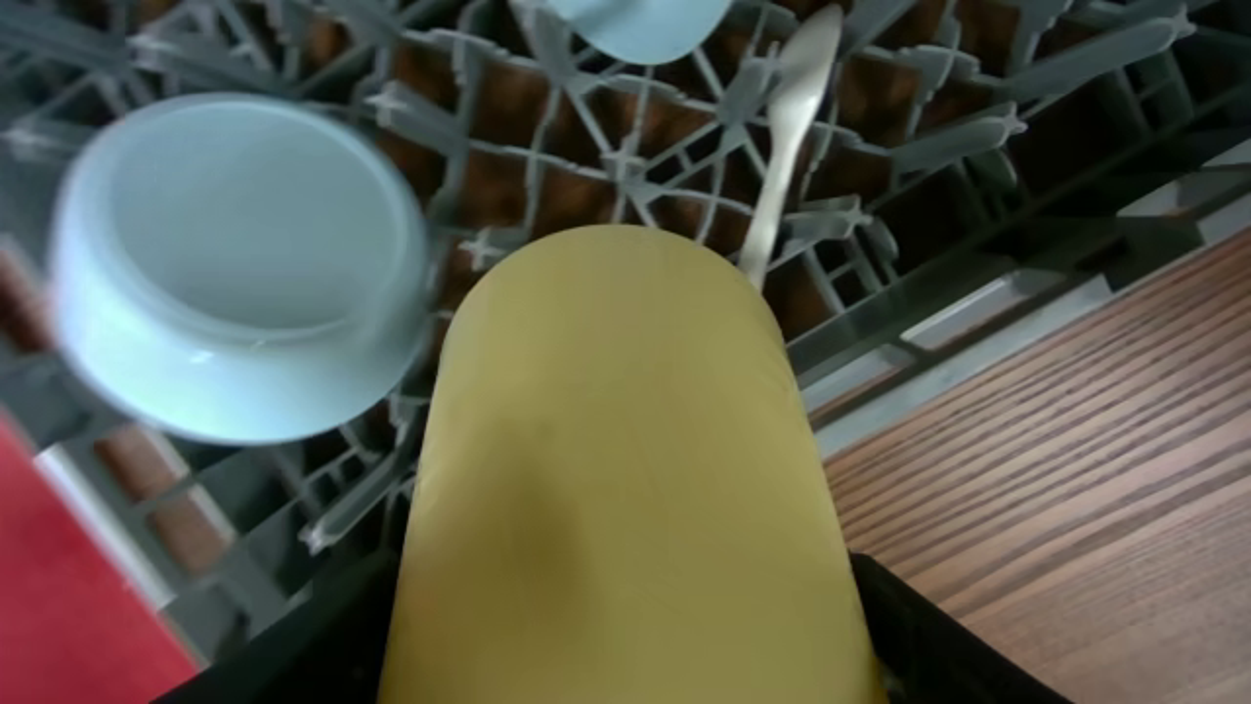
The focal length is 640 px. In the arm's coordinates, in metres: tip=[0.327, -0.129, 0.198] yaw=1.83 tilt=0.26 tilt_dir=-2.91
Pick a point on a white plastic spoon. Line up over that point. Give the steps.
White plastic spoon: pixel (806, 61)
Going straight down, the gripper lands at: (618, 351)
Offset right in the image ~ 0.072 m
Offset up in the image ~ 0.120 m
Image right, in the arm's axes = (cos(yaw), sin(yaw)) = (cos(1.83), sin(1.83)) = (-0.256, 0.967)
Image up, in the arm's axes = (-sin(yaw), cos(yaw)) = (-0.967, -0.256)
Move = offset right * image right + offset up * image up = 0.072 * (-0.256, 0.967) + 0.120 * (-0.967, -0.256) = (-0.134, 0.039) m
Goal = tip + move = (0.327, -0.129) + (-0.134, 0.039) = (0.193, -0.090) m
Distance to move = sqrt((-0.134)**2 + 0.039**2) = 0.140 m
Lined up to begin with (within 0.02 m)? 0.140 >= 0.02, so no
